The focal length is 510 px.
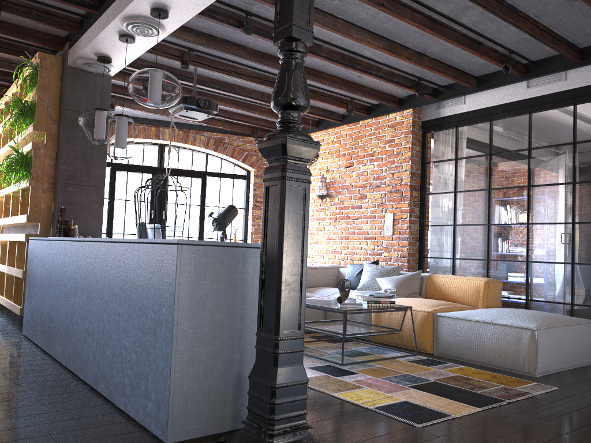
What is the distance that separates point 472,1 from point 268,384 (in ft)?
9.87

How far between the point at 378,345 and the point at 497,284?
137cm

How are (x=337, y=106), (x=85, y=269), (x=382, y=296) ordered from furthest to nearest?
(x=337, y=106) > (x=382, y=296) > (x=85, y=269)

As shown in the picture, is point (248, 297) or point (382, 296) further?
point (382, 296)

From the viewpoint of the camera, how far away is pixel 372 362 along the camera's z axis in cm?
383

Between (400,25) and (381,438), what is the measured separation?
3.31 meters

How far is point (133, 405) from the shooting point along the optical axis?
2.35 m

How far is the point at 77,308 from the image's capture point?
3162 millimetres

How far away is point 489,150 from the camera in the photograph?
5456 mm

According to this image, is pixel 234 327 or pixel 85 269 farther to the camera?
pixel 85 269

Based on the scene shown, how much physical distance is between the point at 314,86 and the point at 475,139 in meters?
1.89

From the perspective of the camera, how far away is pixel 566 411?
2802mm

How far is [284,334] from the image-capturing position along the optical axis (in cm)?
202

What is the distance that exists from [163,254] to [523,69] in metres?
4.22

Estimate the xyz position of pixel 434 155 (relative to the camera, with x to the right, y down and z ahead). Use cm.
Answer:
(164, -82, 603)

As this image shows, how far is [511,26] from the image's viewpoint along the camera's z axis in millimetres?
4194

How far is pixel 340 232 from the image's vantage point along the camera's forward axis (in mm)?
6918

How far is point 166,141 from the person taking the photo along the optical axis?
779cm

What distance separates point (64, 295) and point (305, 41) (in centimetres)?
237

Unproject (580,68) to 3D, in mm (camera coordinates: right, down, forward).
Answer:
(2644, -1454, 4752)

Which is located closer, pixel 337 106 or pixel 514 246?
pixel 514 246

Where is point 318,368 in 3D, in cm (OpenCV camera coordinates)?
(16, 100, 354)

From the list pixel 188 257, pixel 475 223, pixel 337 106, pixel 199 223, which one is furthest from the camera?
pixel 199 223
